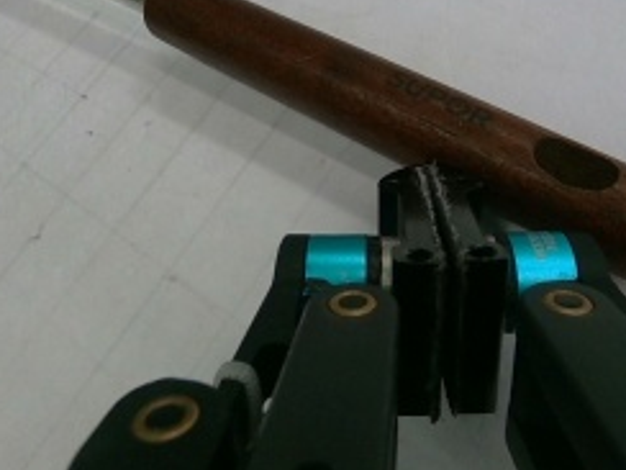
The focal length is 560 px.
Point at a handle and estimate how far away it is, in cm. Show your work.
Position in the image: (401, 104)
Edges: (402, 162), (437, 82)
Apparent size = √((437 - 402)² + (162 - 82)²) = 87 px
Physical size ≈ 1.7 cm
Distance = focal length × physical size / apparent size = 560 × 1.7 / 87 = 10.9 cm
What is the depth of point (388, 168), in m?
0.12
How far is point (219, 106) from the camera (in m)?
0.14
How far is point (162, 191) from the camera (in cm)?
13.3
